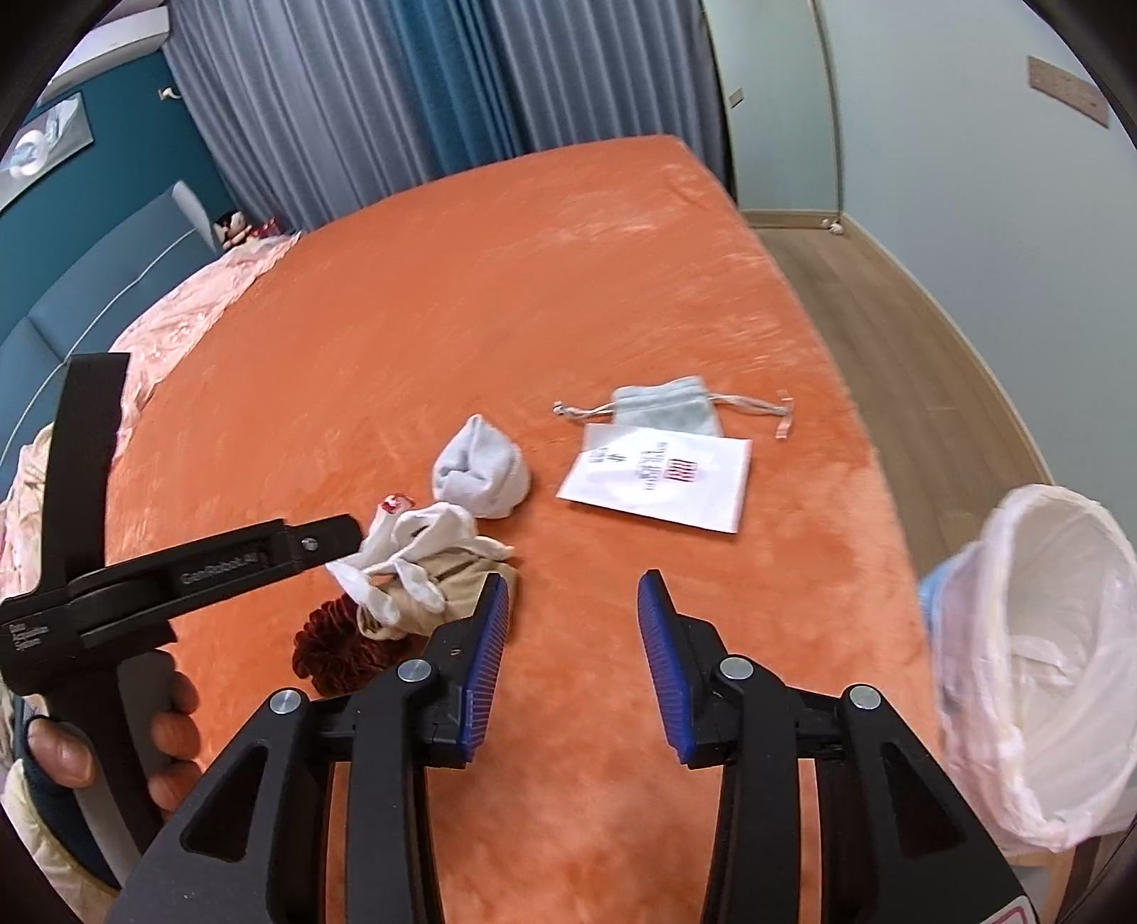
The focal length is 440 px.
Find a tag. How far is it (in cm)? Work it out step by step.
Position in the image: (688, 479)
Opposite edges: (576, 459), (744, 488)
Apparent size = sqrt((744 - 576)**2 + (488 - 459)**2) = 170 px
Actual size ~ 11.0 cm
Distance = focal length * actual size / apparent size = 440 * 11.0 / 170 = 28.5 cm
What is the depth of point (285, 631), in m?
0.277
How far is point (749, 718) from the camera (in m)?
0.065
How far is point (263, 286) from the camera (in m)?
0.999
